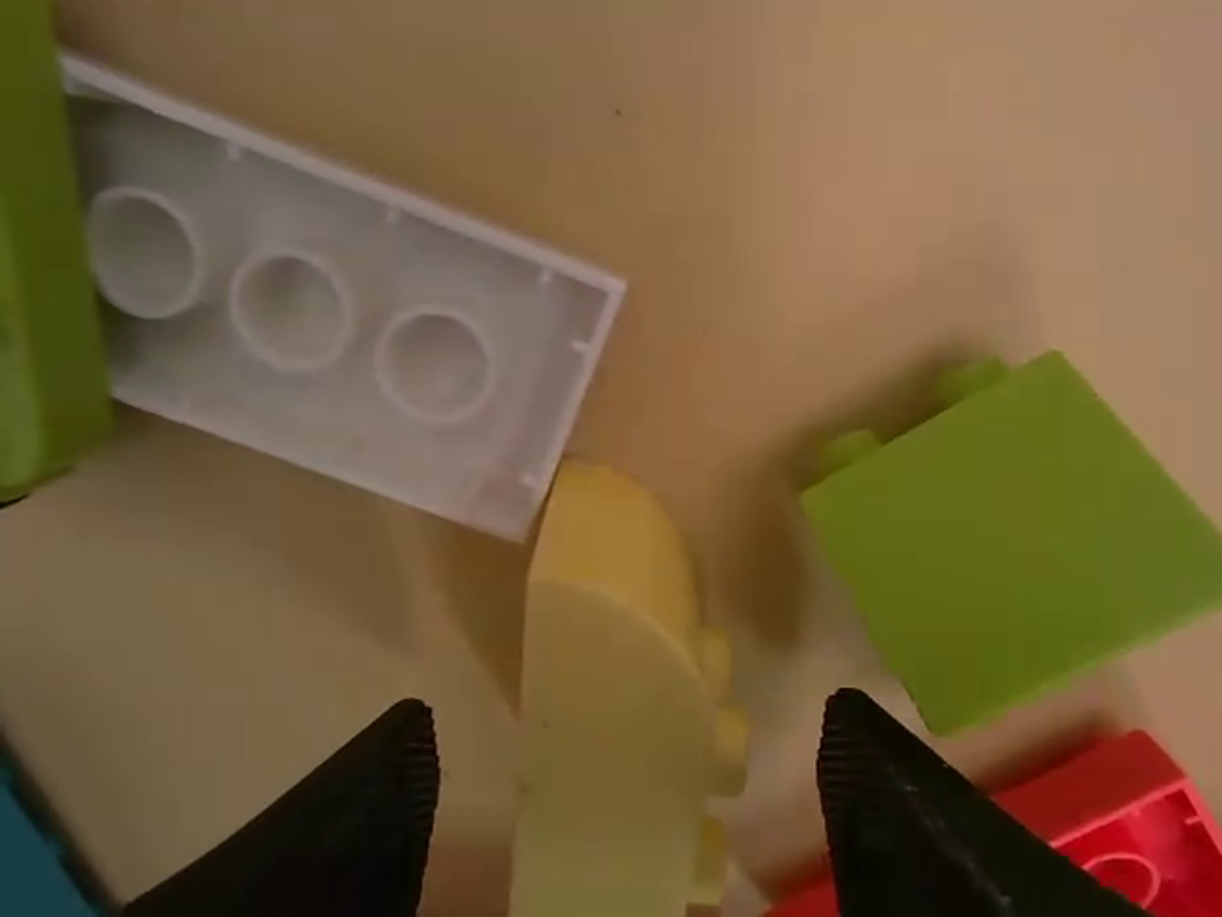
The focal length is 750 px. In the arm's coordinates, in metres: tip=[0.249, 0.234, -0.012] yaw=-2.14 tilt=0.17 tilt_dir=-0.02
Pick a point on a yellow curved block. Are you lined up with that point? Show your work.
Yellow curved block: pixel (613, 763)
Where the gripper would land: (631, 736)
Offset right in the image ≈ 0.000 m
Offset up in the image ≈ 0.009 m (measured parallel to the ground, though from here the point appears below the landing spot)
Image right, in the arm's axes = (cos(yaw), sin(yaw)) = (cos(-2.14), sin(-2.14)) = (-0.539, -0.842)
Image up, in the arm's axes = (-sin(yaw), cos(yaw)) = (0.842, -0.539)
Move = offset right × image right + offset up × image up = 0.000 × (-0.539, -0.842) + 0.009 × (0.842, -0.539) = (0.008, -0.005) m
Goal = tip + move = (0.249, 0.234) + (0.008, -0.005) = (0.257, 0.229) m
Distance to move = √(0.008² + (-0.005)²) = 0.009 m
Lined up (within 0.02 m)? 0.009 < 0.02, so yes
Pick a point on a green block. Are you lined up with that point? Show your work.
Green block: pixel (1032, 543)
Where the gripper would land: (631, 736)
Offset right in the image ≈ 0.041 m
Offset up in the image ≈ 0.030 m
Image right, in the arm's axes = (cos(yaw), sin(yaw)) = (cos(-2.14), sin(-2.14)) = (-0.539, -0.842)
Image up, in the arm's axes = (-sin(yaw), cos(yaw)) = (0.842, -0.539)
Move = offset right × image right + offset up × image up = 0.041 × (-0.539, -0.842) + 0.030 × (0.842, -0.539) = (0.003, -0.051) m
Goal = tip + move = (0.249, 0.234) + (0.003, -0.051) = (0.252, 0.183) m
Distance to move = √(0.003² + (-0.051)²) = 0.051 m
Lined up (within 0.02 m)? 0.051 ≥ 0.02, so no
